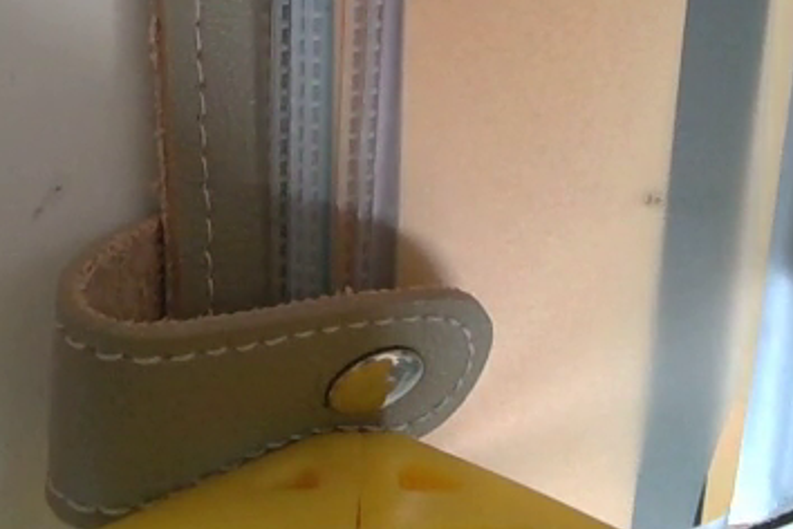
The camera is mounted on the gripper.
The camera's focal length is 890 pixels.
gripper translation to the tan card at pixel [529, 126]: Right by 1.7 cm / up by 3.5 cm / forward by 1.3 cm
